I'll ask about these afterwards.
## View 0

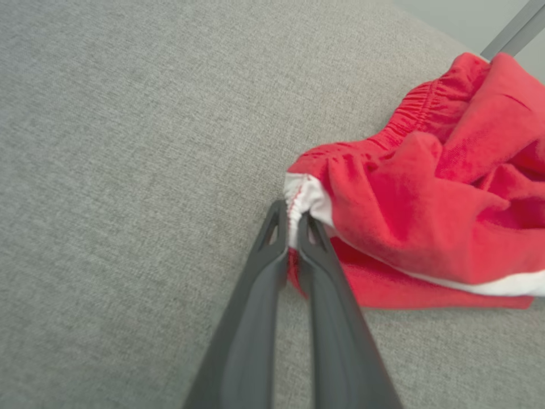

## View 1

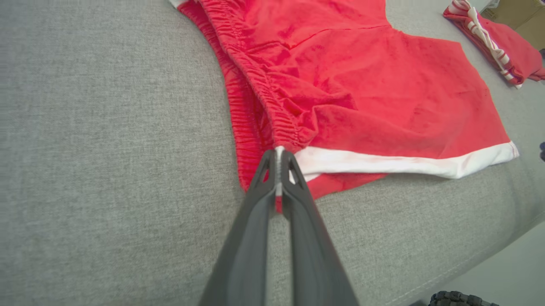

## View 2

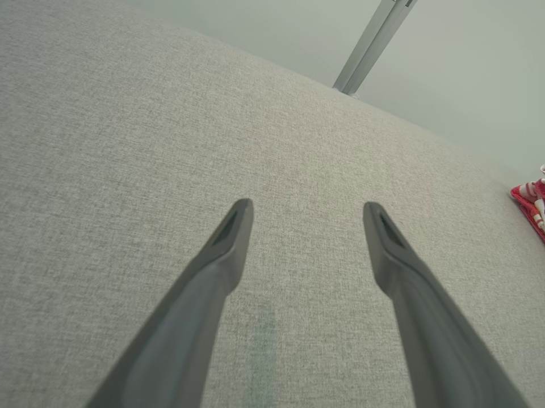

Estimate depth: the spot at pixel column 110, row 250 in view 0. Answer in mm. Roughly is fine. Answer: 101
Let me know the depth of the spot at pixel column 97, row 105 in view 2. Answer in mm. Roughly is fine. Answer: 185
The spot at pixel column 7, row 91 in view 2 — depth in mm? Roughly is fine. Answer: 168
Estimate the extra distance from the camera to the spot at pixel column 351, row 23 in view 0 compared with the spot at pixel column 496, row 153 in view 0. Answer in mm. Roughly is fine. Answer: 93
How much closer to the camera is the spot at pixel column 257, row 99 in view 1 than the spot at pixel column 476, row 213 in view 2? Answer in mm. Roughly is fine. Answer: 148
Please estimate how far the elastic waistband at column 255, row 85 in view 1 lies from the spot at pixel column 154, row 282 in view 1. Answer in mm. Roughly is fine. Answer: 119
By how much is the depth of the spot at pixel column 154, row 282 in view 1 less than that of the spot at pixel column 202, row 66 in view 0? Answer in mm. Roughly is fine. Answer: 50
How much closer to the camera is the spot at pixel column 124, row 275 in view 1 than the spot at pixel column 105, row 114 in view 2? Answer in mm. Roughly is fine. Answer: 91
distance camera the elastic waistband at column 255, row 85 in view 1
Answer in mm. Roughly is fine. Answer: 135
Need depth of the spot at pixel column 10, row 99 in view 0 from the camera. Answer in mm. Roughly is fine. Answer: 112
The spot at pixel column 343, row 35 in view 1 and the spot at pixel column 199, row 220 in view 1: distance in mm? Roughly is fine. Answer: 194
